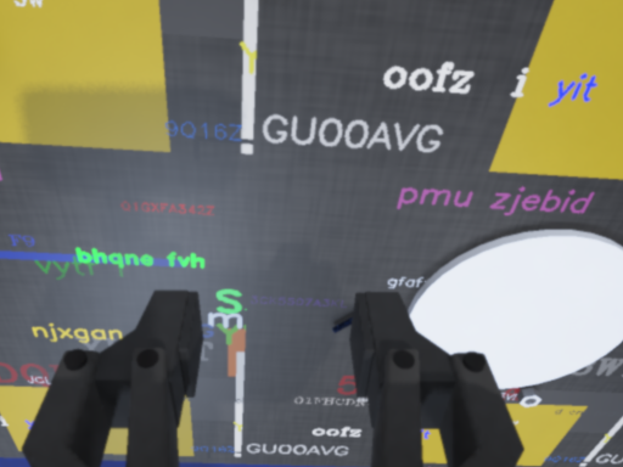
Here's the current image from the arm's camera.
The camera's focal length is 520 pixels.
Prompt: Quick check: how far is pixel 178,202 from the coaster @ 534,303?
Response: My estimate is 6.2 inches.

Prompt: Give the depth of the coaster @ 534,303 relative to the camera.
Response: Its depth is about 9.2 inches.

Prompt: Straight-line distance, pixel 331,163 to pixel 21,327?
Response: That's roughly 6.5 inches.

